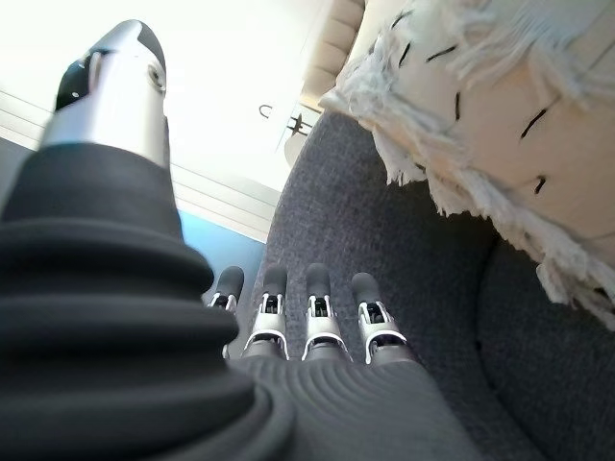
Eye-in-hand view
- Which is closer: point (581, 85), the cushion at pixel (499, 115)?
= point (581, 85)
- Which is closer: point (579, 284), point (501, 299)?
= point (579, 284)
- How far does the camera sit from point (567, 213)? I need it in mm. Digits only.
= 259
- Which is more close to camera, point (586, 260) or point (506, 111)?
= point (506, 111)
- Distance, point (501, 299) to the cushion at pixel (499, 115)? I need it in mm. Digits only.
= 278
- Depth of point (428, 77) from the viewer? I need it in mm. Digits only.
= 263
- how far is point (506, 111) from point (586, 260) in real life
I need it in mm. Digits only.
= 176
